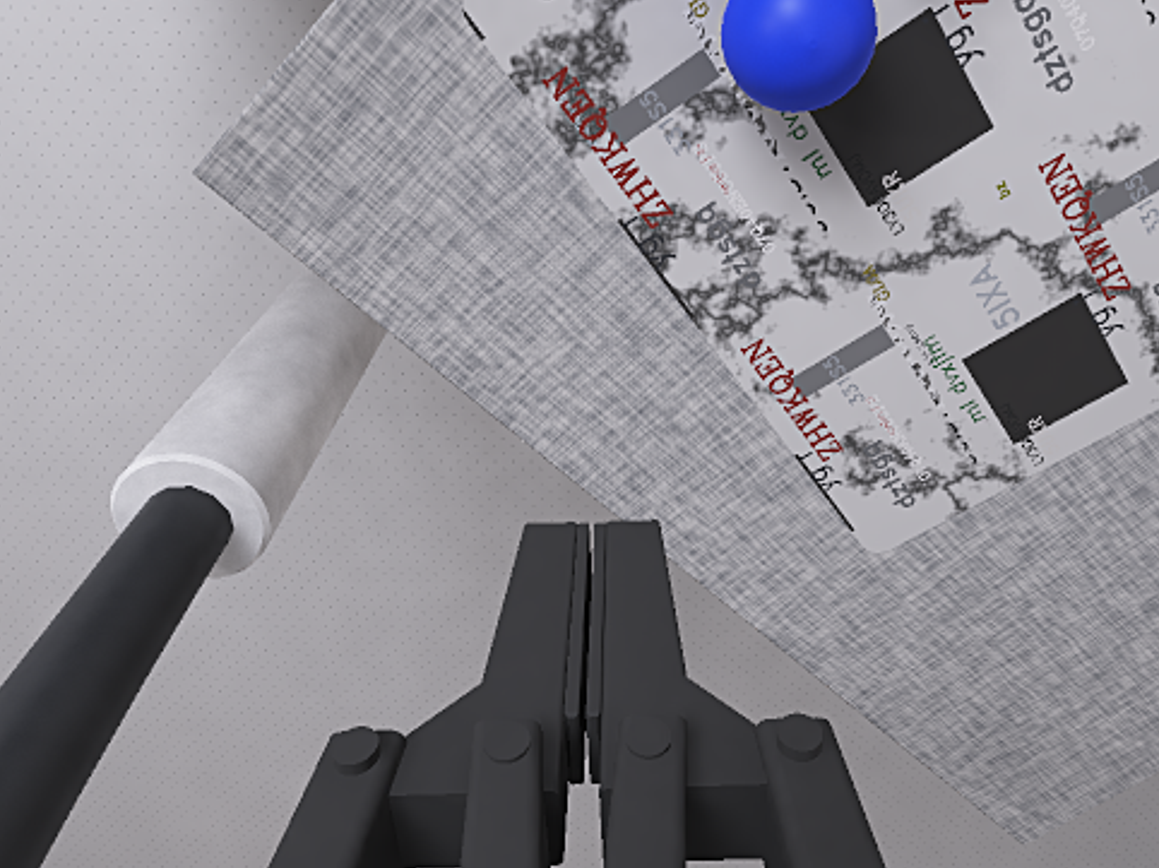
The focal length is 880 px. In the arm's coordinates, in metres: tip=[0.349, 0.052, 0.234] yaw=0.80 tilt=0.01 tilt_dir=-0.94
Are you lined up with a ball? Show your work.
Ball: at (799, 32)
Going straight down, the gripper lands at: (615, 99)
Gap right in the picture ~ 0.076 m
Gap up in the picture ~ 0.037 m
Picture right, in the arm's axes = (cos(yaw), sin(yaw)) = (cos(0.80), sin(0.80)) = (0.697, 0.717)
Picture up, in the arm's axes = (-sin(yaw), cos(yaw)) = (-0.717, 0.697)
Move = gap right * picture right + gap up * picture up = 0.076 * (0.697, 0.717) + 0.037 * (-0.717, 0.697) = (0.026, 0.080) m
Goal = tip + move = (0.349, 0.052) + (0.026, 0.080) = (0.375, 0.132) m
Length of the move = sqrt(0.026**2 + 0.080**2) = 0.084 m
Lined up (within 0.02 m)? 0.084 >= 0.02, so no
